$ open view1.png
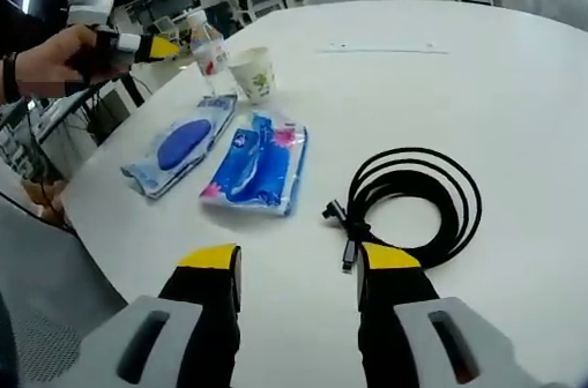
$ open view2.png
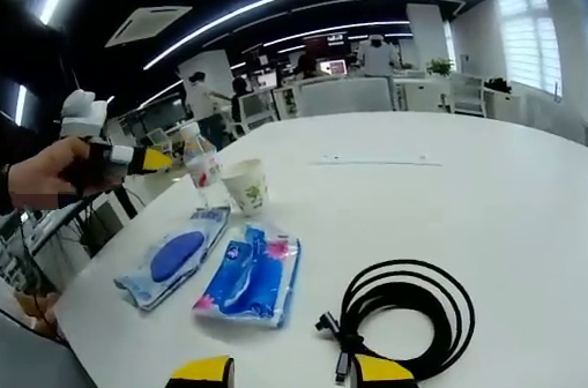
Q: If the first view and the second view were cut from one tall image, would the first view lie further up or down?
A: down
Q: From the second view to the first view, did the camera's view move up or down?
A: down
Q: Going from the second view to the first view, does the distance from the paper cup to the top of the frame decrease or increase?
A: decrease
